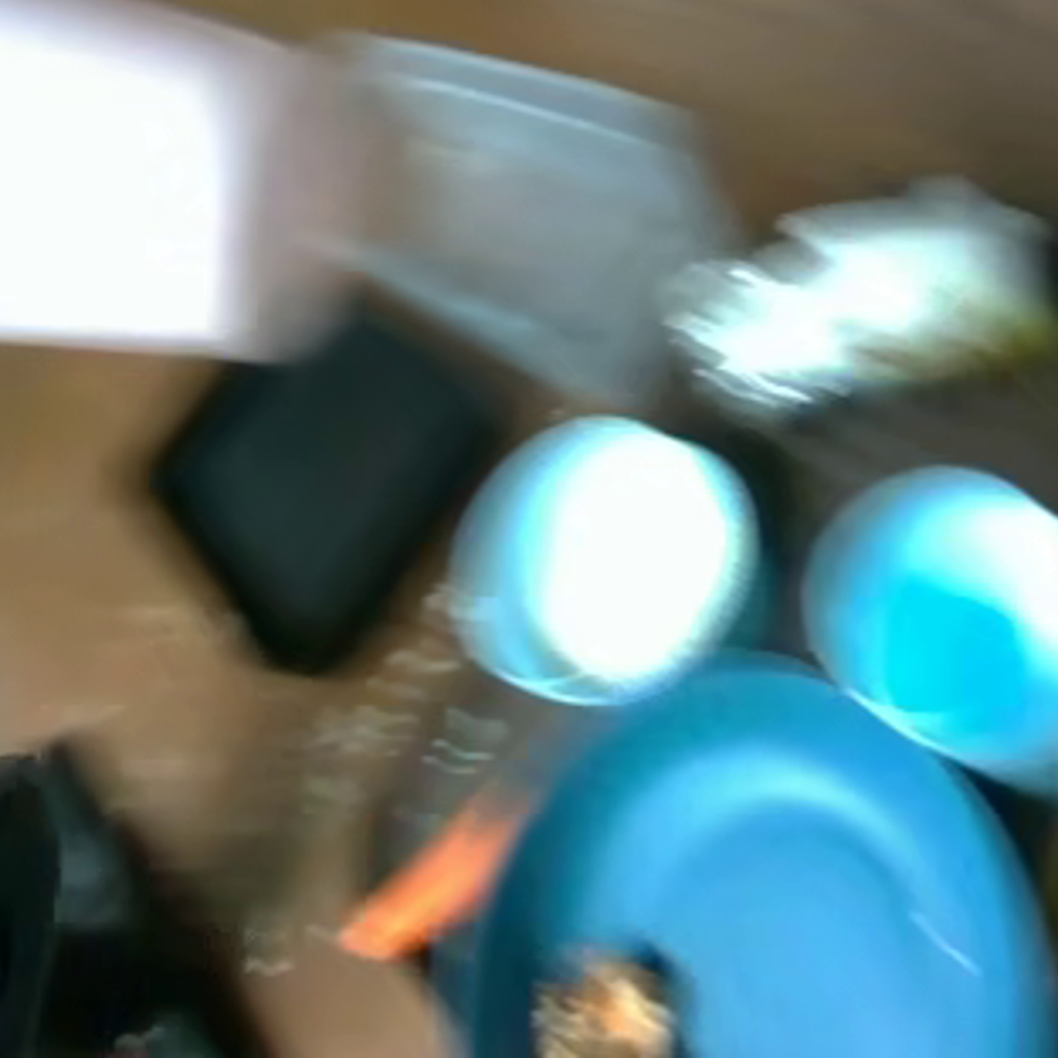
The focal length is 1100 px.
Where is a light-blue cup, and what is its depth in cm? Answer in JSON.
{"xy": [971, 605], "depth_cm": 32.7}
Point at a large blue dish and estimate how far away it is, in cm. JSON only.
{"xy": [761, 849], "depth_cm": 39.9}
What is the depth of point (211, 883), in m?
0.559
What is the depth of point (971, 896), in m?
0.334
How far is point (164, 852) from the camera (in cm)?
59.1
